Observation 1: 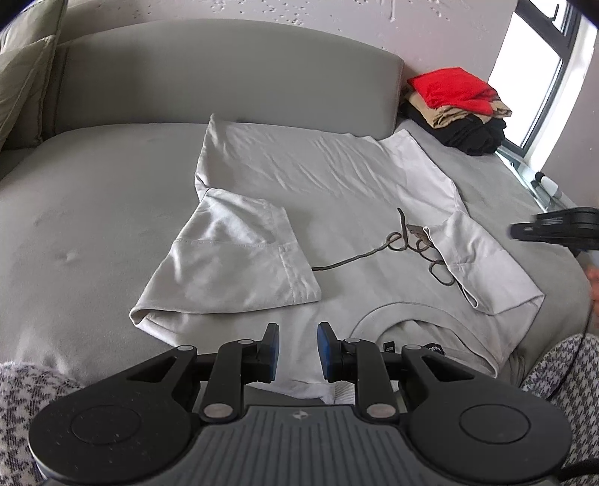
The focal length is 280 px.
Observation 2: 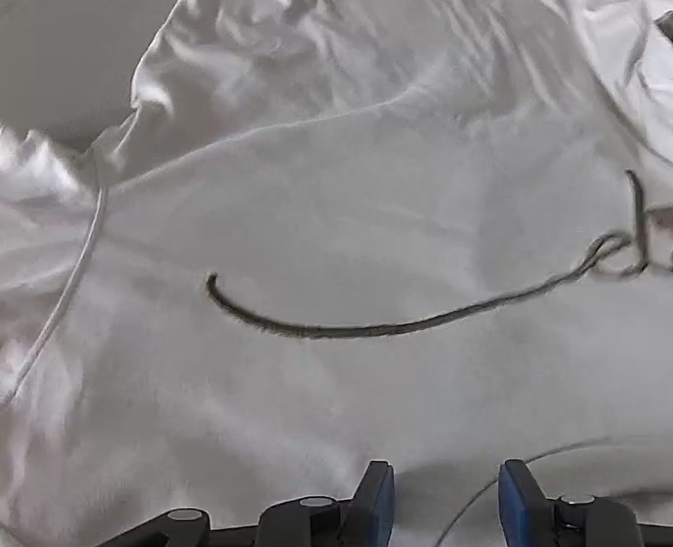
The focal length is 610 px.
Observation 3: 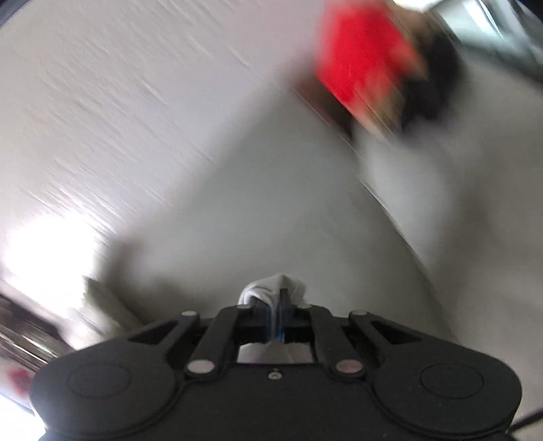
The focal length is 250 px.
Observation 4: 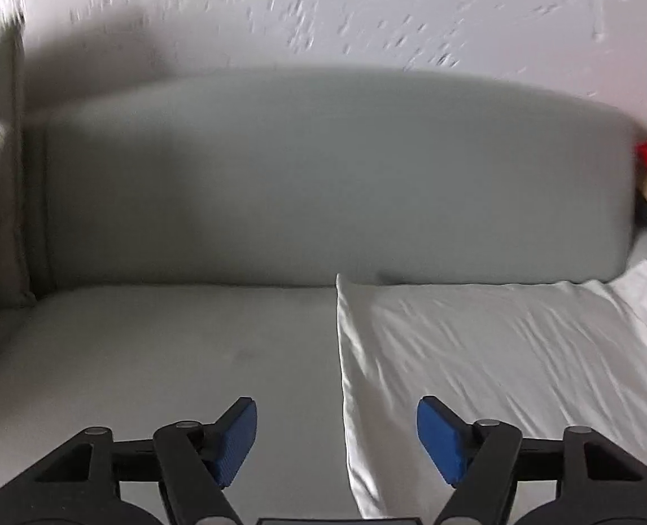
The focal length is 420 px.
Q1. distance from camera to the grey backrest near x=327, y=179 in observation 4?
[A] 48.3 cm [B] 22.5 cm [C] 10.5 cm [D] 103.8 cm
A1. [A]

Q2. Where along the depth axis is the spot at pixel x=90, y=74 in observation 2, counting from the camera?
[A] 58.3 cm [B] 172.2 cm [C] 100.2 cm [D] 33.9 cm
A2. [D]

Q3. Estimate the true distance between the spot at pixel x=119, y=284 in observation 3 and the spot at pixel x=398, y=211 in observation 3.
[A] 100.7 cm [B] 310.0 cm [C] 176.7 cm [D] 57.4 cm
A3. [A]

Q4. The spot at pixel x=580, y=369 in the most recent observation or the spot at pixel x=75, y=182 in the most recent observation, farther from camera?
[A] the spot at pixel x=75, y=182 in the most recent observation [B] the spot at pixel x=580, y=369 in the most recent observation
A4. [A]

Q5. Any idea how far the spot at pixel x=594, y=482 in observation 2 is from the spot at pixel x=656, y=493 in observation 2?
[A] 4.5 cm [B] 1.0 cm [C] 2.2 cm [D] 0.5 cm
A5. [C]

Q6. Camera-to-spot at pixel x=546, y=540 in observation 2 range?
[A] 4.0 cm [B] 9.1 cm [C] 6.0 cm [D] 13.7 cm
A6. [B]

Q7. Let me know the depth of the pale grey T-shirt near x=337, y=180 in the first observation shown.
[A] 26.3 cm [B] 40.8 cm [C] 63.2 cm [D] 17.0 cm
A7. [B]

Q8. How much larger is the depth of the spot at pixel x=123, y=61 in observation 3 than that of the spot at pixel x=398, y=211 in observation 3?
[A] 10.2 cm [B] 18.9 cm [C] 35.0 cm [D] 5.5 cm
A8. [D]

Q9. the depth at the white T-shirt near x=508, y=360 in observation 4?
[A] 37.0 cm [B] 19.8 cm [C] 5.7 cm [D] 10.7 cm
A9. [A]

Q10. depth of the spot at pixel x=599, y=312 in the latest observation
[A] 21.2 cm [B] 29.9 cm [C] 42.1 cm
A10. [C]

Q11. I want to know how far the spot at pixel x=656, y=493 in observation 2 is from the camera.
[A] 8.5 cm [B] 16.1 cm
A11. [B]

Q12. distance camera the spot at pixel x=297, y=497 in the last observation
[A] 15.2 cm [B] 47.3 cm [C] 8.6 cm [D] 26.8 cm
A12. [D]

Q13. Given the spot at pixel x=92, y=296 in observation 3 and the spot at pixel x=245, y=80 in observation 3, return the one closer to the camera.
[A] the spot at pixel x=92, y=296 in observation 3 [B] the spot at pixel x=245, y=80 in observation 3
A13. [B]

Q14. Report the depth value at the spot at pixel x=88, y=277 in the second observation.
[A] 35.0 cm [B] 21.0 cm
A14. [B]

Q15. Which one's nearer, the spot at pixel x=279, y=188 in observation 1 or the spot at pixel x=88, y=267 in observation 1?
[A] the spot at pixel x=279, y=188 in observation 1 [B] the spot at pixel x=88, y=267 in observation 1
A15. [B]

